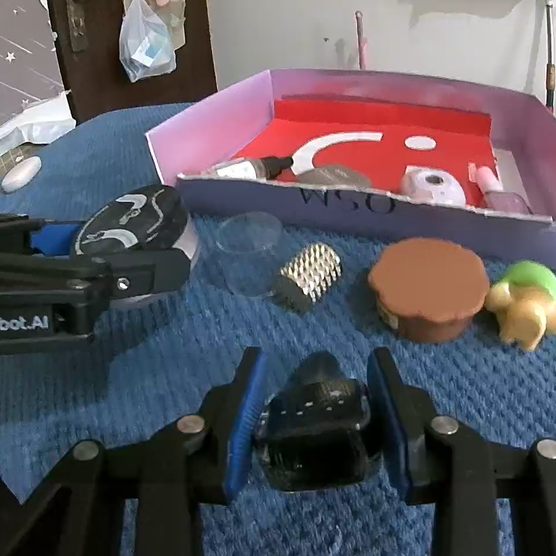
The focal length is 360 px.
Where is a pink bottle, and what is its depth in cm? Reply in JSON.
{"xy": [497, 194], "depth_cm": 23.4}
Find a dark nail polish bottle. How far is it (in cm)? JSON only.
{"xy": [318, 423], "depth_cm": 9.0}
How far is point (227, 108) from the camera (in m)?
0.329
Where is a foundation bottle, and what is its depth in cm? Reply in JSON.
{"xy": [250, 167], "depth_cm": 26.7}
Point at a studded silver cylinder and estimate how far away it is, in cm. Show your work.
Position in the image: (312, 273)
Opposite edges: (289, 260), (324, 295)
Span in the image = sqrt((324 - 289)^2 + (295 - 260)^2) = 49 px
Real span: about 2.6 cm
Distance = focal length * real span / span in the image = 360 * 2.6 / 49 = 19.1 cm
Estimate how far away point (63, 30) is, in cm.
63.6
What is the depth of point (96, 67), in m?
0.801
